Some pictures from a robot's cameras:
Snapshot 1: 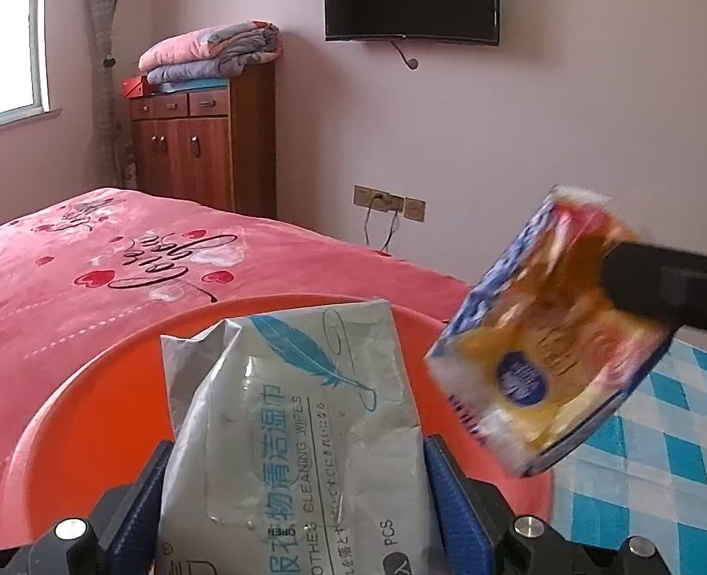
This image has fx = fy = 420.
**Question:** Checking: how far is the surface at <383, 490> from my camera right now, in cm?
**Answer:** From the lens, the surface at <383, 490> is about 9.7 centimeters away.

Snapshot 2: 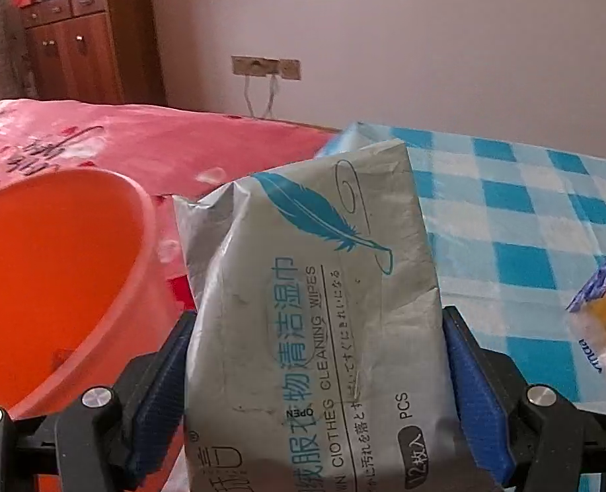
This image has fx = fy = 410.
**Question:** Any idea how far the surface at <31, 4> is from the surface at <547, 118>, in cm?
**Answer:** The distance of the surface at <31, 4> from the surface at <547, 118> is about 264.8 centimeters.

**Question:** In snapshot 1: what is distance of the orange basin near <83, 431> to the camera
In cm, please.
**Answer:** The orange basin near <83, 431> appears at a camera distance of 15.2 centimeters.

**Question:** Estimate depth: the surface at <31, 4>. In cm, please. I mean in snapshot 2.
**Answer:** The camera is separated from the surface at <31, 4> by 158.8 centimeters.

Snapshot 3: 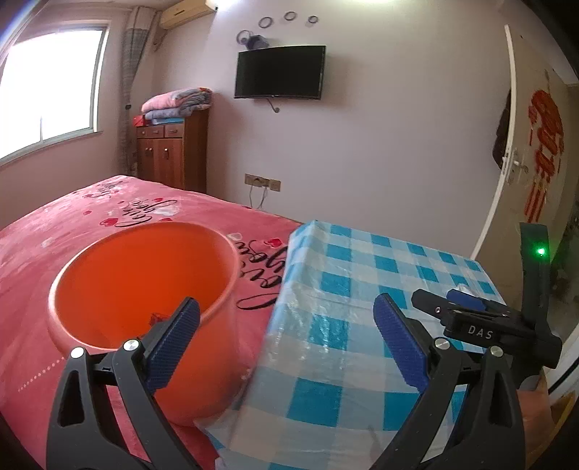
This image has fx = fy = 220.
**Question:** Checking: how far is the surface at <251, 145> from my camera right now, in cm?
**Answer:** Relative to the camera, the surface at <251, 145> sits at a depth of 173.6 centimeters.

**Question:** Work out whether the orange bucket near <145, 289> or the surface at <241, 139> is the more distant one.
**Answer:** Between the orange bucket near <145, 289> and the surface at <241, 139>, the object deeper in the scene is the surface at <241, 139>.

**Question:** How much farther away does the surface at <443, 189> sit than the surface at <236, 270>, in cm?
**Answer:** The distance from the camera to the surface at <443, 189> exceeds that to the surface at <236, 270> by 106.1 centimeters.

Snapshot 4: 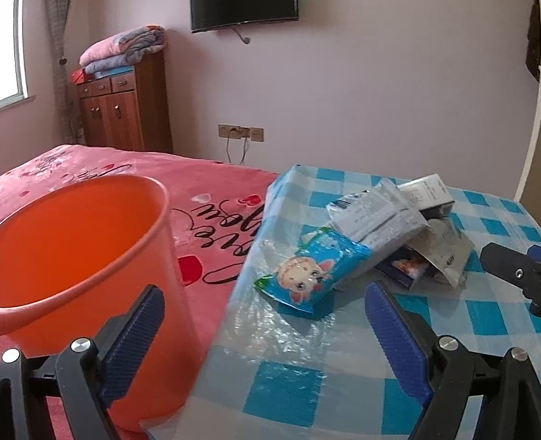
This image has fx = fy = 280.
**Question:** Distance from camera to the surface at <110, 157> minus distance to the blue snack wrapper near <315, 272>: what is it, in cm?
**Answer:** Subtracting the depth of the blue snack wrapper near <315, 272> from that of the surface at <110, 157> gives 72.9 centimeters.

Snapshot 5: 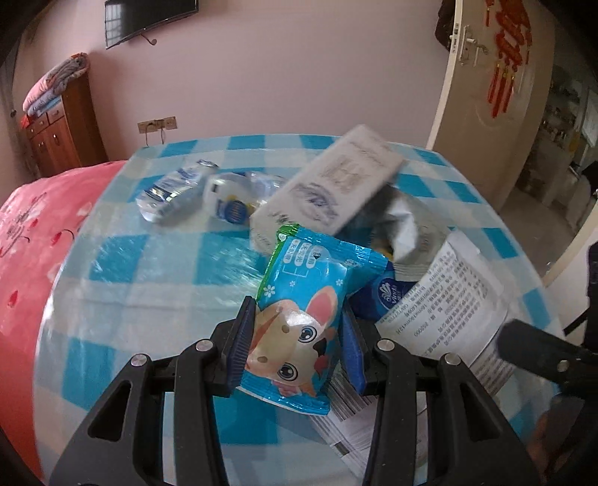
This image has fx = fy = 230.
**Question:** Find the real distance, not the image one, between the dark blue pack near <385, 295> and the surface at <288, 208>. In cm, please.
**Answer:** The 3D distance between the dark blue pack near <385, 295> and the surface at <288, 208> comes to 8.8 centimeters.

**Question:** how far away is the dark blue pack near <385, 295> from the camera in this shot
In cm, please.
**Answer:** Looking through the camera, the dark blue pack near <385, 295> is about 12.4 centimeters away.

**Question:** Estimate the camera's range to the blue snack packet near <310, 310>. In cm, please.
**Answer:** The camera is separated from the blue snack packet near <310, 310> by 10.5 centimeters.

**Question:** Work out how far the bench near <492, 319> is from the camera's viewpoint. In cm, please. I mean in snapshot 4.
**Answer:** The estimated depth of the bench near <492, 319> from the camera is 24.5 centimeters.

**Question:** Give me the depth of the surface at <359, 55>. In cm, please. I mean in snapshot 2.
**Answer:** The distance between the camera and the surface at <359, 55> comes out to 148.0 centimeters.

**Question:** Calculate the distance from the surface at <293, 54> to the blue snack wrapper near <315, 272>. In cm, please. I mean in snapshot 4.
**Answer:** The surface at <293, 54> and the blue snack wrapper near <315, 272> are 150.2 centimeters apart.

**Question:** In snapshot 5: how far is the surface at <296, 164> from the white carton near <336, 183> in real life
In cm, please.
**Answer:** The Euclidean distance from the white carton near <336, 183> to the surface at <296, 164> measures 13.8 centimeters.

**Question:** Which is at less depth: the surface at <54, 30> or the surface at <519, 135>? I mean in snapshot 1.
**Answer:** Between the surface at <54, 30> and the surface at <519, 135>, the lens is nearest to the surface at <519, 135>.

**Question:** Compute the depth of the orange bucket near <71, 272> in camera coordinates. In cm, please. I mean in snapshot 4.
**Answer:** The distance between the lens and the orange bucket near <71, 272> is 27.4 centimeters.

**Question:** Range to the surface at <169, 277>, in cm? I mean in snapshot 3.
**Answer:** Relative to the camera, the surface at <169, 277> sits at a depth of 28.5 centimeters.

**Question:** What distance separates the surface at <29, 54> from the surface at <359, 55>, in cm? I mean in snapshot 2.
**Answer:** Straight-line distance, the surface at <29, 54> to the surface at <359, 55>: 198.5 centimeters.

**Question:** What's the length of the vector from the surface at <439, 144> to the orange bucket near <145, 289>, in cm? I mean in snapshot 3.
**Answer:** Straight-line distance, the surface at <439, 144> to the orange bucket near <145, 289>: 167.0 centimeters.

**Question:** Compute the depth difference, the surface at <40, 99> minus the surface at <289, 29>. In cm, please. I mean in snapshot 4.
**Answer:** Relative to the camera, the surface at <40, 99> is deeper than the surface at <289, 29> by 38.2 centimeters.

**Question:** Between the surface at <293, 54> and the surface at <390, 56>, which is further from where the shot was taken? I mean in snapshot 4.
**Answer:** Of the surface at <390, 56> and the surface at <293, 54>, the camera is farther from the surface at <293, 54>.

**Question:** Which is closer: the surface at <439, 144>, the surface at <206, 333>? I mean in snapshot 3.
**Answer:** Of the surface at <439, 144> and the surface at <206, 333>, the one in front from the camera's view is the surface at <206, 333>.

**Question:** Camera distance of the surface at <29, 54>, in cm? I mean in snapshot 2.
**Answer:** The distance from the camera to the surface at <29, 54> is 185.4 centimeters.

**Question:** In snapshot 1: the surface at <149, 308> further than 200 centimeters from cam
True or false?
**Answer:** False

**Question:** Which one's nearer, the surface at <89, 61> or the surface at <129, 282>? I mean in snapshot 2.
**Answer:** Looking at the surface at <89, 61> and the surface at <129, 282>, the camera sits closer to the surface at <129, 282>.

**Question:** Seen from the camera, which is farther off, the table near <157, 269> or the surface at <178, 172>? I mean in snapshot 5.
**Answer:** Between the table near <157, 269> and the surface at <178, 172>, the object deeper in the scene is the surface at <178, 172>.

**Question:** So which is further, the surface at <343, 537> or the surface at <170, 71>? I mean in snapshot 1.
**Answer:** Of the surface at <343, 537> and the surface at <170, 71>, the one sitting further away is the surface at <170, 71>.

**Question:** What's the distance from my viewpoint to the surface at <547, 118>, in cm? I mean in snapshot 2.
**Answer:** The camera sees the surface at <547, 118> at a depth of 130.3 centimeters.

